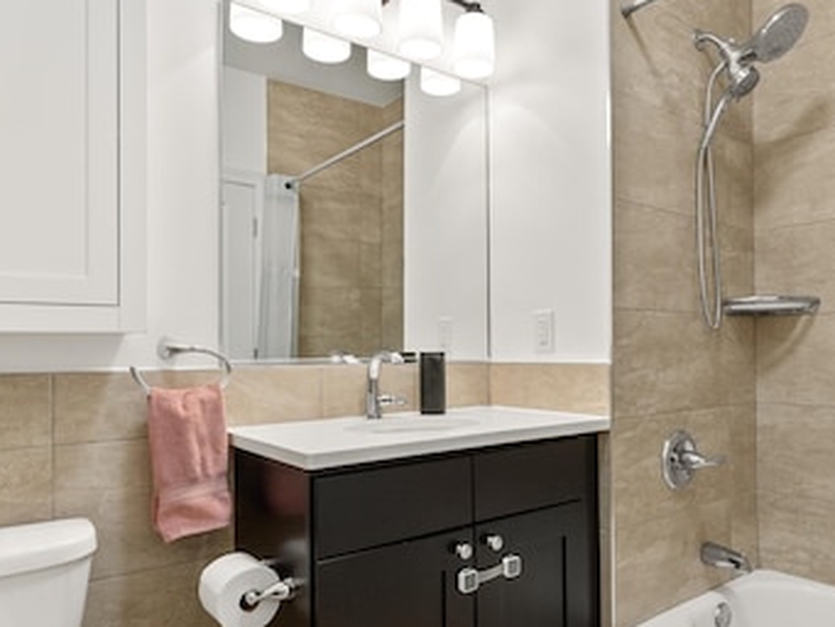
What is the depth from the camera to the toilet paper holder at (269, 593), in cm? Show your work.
Edges: (240, 605), (303, 583)
True size parallel to the image plane: about 13.0 cm
Apparent size = sqrt((303 - 240)^2 + (605 - 583)^2) = 67 px
Focal length: about 640 px
Distance = focal length * true size / apparent size = 640 * 13.0 / 67 = 124.2 cm
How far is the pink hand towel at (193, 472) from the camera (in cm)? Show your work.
Edges: (180, 387), (193, 536)
True size parallel to the image plane: about 32.3 cm
Apparent size = sqrt((193 - 180)^2 + (536 - 387)^2) = 150 px
Distance = focal length * true size / apparent size = 640 * 32.3 / 150 = 137.8 cm
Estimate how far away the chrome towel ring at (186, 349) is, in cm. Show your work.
Edges: (129, 373), (232, 361)
True size parallel to the image plane: about 23.9 cm
Apparent size = sqrt((232 - 129)^2 + (373 - 361)^2) = 104 px
Distance = focal length * true size / apparent size = 640 * 23.9 / 104 = 147.1 cm
